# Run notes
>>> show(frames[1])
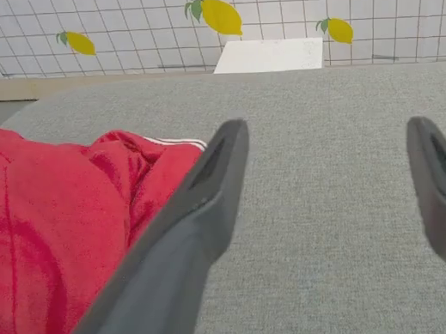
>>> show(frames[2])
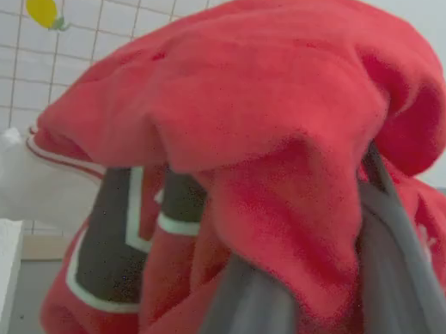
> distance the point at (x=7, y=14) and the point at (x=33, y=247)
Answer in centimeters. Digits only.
45.2
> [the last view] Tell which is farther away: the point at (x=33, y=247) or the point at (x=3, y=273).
point at (x=33, y=247)
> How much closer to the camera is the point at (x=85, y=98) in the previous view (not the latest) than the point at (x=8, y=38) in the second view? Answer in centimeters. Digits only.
16.8
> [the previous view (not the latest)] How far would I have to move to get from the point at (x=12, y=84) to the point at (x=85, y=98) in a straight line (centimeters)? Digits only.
81.1
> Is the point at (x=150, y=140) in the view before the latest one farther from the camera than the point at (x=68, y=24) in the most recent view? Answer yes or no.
No.
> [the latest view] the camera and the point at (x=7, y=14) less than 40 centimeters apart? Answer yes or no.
No.
